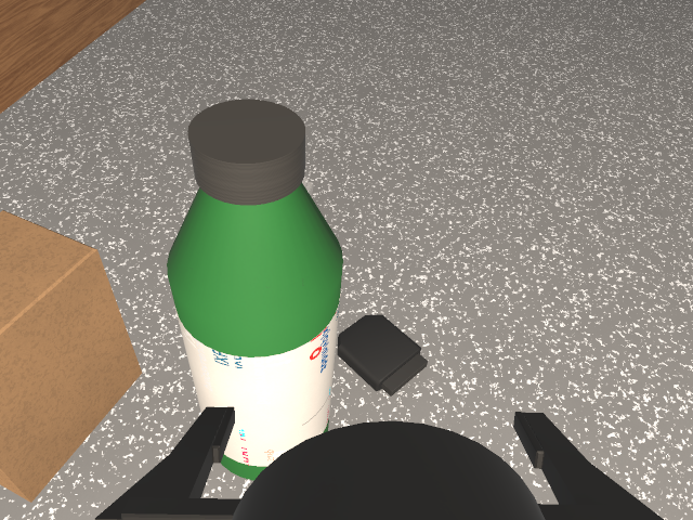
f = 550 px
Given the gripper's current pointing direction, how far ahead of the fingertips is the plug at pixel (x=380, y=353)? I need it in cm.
9.6 cm.

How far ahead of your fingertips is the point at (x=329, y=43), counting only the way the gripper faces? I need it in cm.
41.3 cm.

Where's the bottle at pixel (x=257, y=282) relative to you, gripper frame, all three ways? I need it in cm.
Left: 3.3 cm, then up: 4.7 cm, then back: 0.8 cm.

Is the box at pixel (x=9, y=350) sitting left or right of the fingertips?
Left.

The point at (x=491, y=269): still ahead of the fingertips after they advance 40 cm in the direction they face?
No.

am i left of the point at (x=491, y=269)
Yes.

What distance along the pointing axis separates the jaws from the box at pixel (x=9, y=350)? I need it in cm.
1.4 cm.

